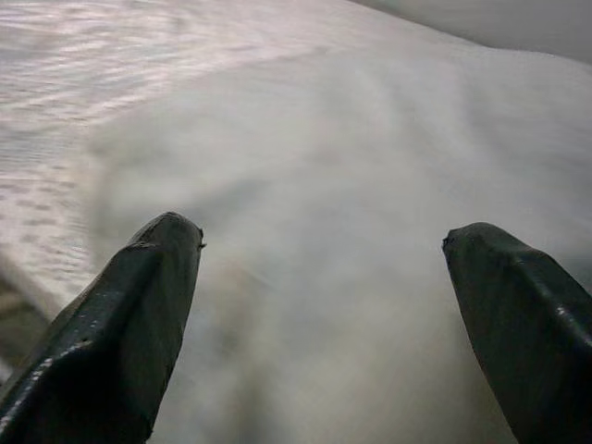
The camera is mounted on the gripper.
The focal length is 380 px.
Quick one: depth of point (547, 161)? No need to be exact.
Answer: Maybe 19 cm.
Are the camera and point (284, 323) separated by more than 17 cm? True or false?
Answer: false
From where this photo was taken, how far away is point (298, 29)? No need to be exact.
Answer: Point (298, 29) sits about 90 cm away.
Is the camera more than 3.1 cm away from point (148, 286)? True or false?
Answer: true
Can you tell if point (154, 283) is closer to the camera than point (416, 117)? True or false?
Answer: true
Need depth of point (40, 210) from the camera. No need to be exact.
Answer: It's 30 cm away.
